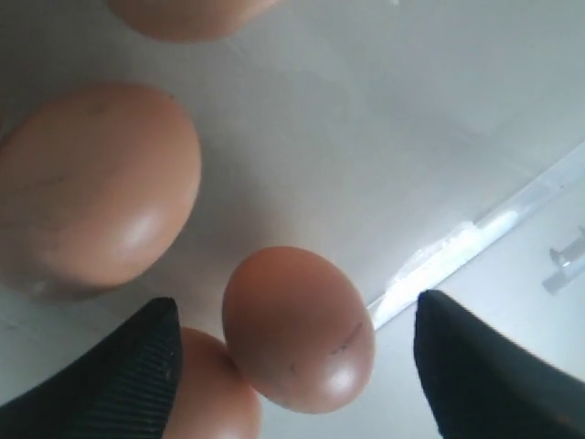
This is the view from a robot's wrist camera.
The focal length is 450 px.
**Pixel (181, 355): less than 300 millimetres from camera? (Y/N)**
Y

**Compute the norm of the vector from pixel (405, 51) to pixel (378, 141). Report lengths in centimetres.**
3.0 centimetres or so.

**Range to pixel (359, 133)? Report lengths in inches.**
Pixel (359, 133) sits about 5.9 inches away.

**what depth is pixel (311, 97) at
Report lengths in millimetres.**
Pixel (311, 97) sits about 142 millimetres away.

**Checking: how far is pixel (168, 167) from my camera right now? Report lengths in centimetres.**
Looks like 9.8 centimetres.

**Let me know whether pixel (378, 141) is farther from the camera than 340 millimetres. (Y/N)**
N

